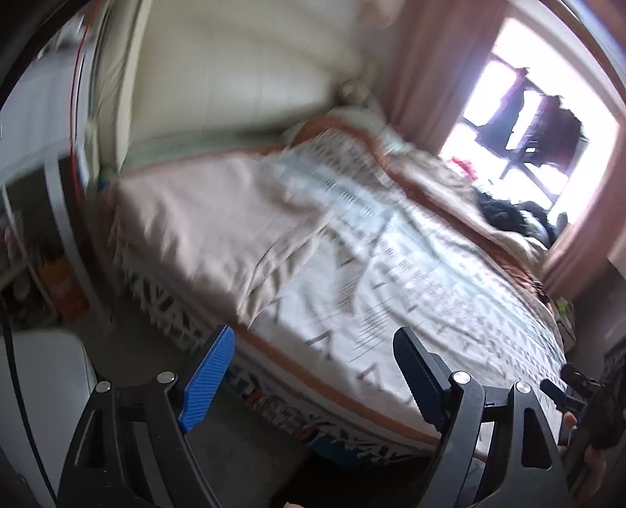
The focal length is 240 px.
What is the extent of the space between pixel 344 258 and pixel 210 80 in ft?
1.965

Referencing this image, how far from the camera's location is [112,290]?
0.443 metres

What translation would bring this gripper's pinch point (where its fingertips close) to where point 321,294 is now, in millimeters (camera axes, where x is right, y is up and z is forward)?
(17, -10, 233)

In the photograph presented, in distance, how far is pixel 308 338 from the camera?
0.953ft

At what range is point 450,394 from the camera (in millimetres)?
68

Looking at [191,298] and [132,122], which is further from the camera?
[132,122]

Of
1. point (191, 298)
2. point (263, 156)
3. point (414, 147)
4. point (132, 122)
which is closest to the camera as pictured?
point (191, 298)

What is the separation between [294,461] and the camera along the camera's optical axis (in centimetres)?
47.0

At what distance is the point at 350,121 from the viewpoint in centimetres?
98.3

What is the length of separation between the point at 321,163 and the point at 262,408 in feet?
2.523

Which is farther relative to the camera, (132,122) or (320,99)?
(320,99)

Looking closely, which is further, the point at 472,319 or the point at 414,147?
the point at 414,147

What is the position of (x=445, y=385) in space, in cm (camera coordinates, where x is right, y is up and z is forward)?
(5.1, -4.5, 7.2)

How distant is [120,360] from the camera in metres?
0.450

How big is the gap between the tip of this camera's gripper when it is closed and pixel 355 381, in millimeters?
181

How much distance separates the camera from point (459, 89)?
1085 millimetres

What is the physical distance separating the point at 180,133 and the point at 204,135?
0.305 ft

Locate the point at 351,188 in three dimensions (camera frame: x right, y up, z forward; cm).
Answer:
(13.6, 25.5, 77.4)

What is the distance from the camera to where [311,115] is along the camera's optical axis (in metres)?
1.021

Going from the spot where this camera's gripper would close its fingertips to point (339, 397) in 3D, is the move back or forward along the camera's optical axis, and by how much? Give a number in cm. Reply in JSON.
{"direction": "forward", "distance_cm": 13.0}

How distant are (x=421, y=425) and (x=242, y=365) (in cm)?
26.1

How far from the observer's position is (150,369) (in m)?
0.478

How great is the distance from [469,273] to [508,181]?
7.717 feet

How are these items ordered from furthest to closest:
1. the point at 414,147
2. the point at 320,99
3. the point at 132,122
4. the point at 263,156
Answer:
the point at 414,147
the point at 320,99
the point at 263,156
the point at 132,122

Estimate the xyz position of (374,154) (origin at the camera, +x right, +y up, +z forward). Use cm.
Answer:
(26.8, 46.6, 91.6)

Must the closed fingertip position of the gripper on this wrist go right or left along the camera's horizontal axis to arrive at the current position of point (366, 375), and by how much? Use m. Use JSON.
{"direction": "right", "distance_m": 0.072}

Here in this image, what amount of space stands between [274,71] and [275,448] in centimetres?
117.5
